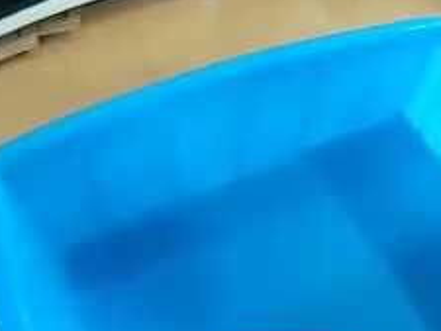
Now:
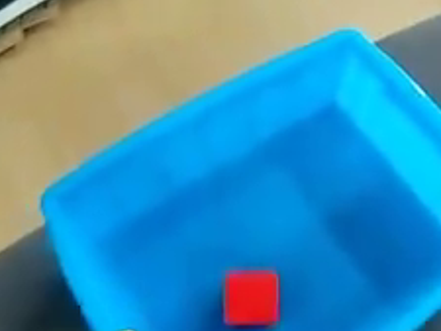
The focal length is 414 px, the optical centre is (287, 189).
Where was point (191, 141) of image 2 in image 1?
[214, 119]
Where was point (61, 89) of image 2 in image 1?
[67, 103]
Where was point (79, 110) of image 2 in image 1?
hidden
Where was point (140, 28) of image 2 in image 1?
[157, 54]
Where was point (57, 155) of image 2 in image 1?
hidden
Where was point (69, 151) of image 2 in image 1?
hidden
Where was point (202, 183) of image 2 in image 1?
[218, 191]
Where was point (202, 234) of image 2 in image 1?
[209, 262]
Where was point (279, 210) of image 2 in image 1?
[323, 243]
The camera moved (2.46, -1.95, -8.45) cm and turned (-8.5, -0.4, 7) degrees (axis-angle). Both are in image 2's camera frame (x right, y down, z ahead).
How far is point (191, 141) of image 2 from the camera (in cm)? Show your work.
Same point in image 1: (214, 119)
Lens distortion: small
Without the rotation = (214, 119) rotated by (8.5, 0.4, -7) degrees = (202, 64)
Shift in y = 64 - 141 = -77 px
Pixels from centre = 64 - 189 = -125 px
Depth = (focal length · move down - pixels from centre · move ahead) / shift = (414 · (-1.95) - (-125) · (-8.45)) / (-77) = (-807.3 - 1056.25) / (-77) = -1863.55 / (-77) = 24.2 cm
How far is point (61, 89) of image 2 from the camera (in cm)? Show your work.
Same point in image 1: (67, 103)
Lens distortion: too large to triangulate
Depth ≈ 117.8 cm
